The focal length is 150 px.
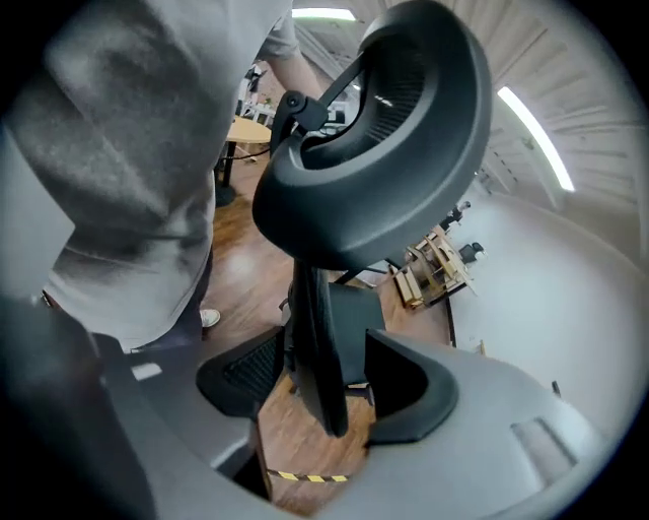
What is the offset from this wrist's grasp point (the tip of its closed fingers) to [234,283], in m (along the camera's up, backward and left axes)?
(-0.150, -0.863, 0.614)

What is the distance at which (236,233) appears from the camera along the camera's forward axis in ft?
3.952

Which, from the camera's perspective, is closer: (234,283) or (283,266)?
(234,283)

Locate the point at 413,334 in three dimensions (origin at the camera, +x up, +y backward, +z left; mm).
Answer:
(-923, -1506, -1029)

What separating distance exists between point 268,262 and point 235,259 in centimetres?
25.5

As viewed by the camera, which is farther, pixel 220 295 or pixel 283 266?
pixel 283 266

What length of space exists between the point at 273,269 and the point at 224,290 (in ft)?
1.314

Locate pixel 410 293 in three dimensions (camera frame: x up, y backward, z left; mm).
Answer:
(-473, -1716, -1062)

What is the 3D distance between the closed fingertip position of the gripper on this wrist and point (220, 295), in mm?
1048

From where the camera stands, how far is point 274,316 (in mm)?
981

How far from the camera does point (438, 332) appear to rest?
1.740 meters

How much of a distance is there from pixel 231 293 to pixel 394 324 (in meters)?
1.573

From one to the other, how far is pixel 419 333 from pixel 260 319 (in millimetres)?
1783

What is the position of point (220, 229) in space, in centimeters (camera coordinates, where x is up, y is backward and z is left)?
(21.6, -114.2, 87.4)

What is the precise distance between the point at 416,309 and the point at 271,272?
73.89 inches

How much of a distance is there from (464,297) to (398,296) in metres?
1.515

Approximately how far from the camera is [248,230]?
1.283m

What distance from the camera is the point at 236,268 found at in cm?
103.6

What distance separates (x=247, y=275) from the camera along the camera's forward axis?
3.455 ft

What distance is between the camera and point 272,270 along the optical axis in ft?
3.855

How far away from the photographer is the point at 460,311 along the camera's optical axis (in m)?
1.934

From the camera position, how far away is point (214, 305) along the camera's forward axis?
2.706 feet
